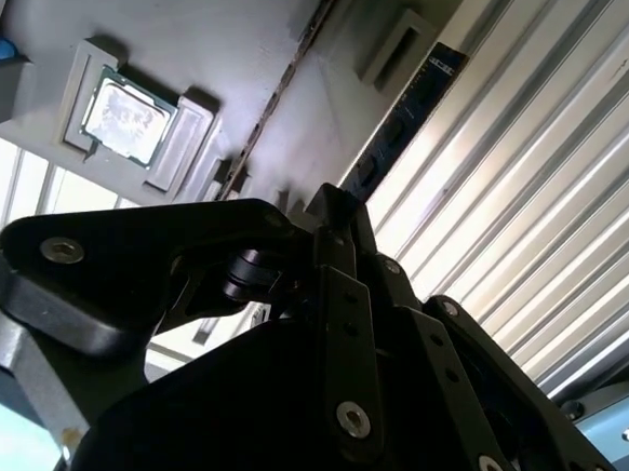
Please tell me the depth of the spot at pixel (335, 247) as seen from the camera. A rough figure will do.
0.12 m
Roughly how far is the spot at pixel (159, 138) from the spot at pixel (326, 200) in the actual scene? A rough figure will do.
0.11 m
If you measured straight from the spot at pixel (335, 247) to the spot at pixel (543, 117) with a ruler, what would you get? A rough figure will do.
0.17 m
